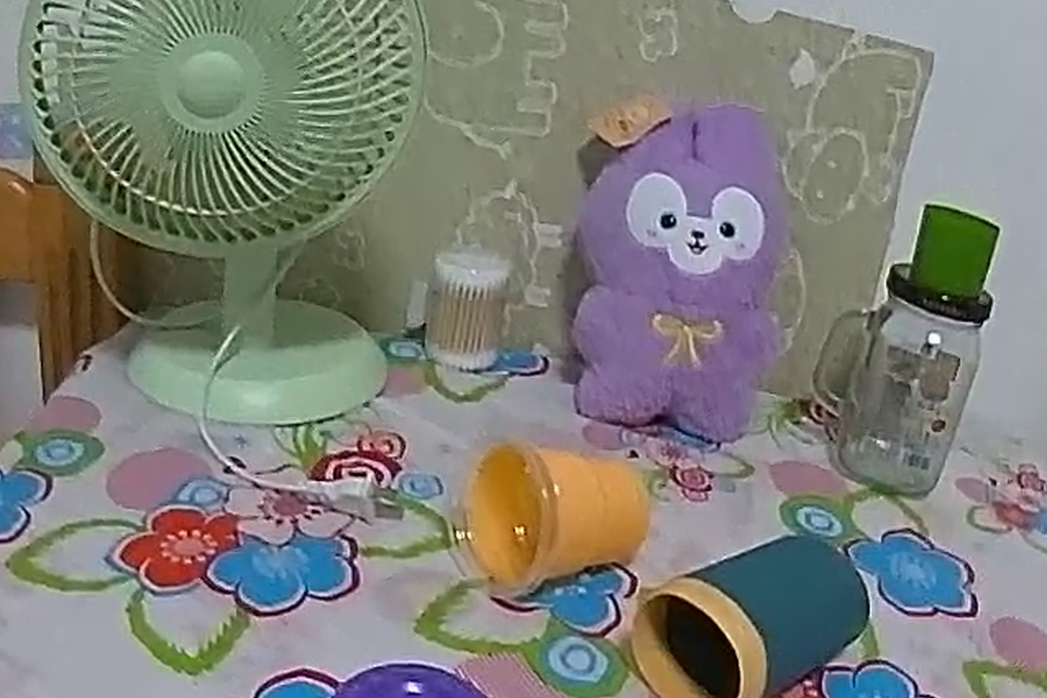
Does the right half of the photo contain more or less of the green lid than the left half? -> More
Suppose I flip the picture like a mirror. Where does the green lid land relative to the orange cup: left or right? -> Left
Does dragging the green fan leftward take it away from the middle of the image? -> Yes
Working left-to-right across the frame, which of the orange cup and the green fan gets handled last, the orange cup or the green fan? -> The orange cup
